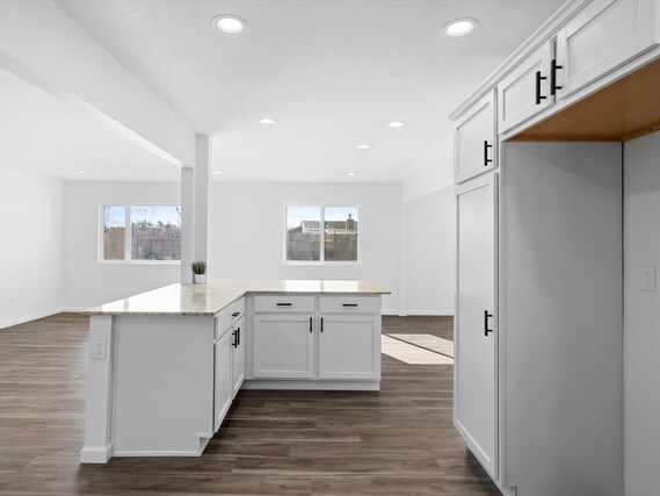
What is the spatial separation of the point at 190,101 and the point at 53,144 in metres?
2.75

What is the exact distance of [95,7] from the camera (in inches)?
82.4

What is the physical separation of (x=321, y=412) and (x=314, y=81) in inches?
98.8

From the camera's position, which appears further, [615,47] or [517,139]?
[517,139]

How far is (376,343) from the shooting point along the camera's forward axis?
12.2 feet

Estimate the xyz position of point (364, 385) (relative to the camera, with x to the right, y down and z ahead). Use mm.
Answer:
(309, 1228, 3761)

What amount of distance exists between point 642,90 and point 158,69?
2.71 meters

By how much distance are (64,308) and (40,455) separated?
605 centimetres

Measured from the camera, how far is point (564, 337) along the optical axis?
83.0 inches

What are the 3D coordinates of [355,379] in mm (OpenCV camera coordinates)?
(223, 1160, 3707)

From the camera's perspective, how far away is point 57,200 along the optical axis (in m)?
7.49

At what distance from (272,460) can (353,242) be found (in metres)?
5.80

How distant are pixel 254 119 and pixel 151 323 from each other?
2.28 metres

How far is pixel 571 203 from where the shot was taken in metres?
2.12

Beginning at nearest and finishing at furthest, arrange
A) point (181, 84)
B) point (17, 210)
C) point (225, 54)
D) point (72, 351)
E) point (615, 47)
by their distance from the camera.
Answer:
point (615, 47) < point (225, 54) < point (181, 84) < point (72, 351) < point (17, 210)

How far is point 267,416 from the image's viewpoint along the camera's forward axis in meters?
3.15

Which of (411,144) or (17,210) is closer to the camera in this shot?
(411,144)

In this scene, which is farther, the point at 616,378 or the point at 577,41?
the point at 616,378

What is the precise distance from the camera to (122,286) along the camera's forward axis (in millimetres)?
7775

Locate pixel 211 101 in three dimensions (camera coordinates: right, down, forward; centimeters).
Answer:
(-99, -123, 347)

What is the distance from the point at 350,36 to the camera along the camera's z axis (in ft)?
7.97

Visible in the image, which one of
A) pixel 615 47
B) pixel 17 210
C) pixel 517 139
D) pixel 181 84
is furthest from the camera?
pixel 17 210

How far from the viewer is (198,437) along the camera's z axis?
2.51m
